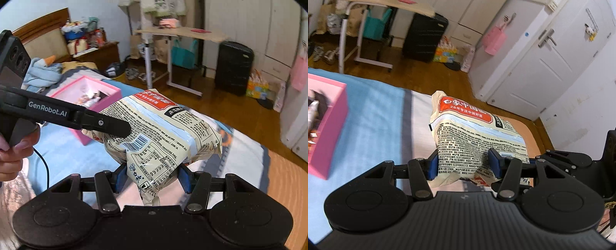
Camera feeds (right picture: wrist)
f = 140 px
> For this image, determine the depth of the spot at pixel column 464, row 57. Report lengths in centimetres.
169.7cm.
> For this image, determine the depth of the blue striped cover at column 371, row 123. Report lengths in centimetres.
33.5cm.
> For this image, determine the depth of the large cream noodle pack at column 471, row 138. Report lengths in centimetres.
16.0cm.
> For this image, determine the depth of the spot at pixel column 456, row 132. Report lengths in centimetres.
15.5cm.
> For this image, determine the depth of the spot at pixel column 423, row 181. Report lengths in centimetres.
7.3cm.
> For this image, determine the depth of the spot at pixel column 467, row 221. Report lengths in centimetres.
4.4cm.
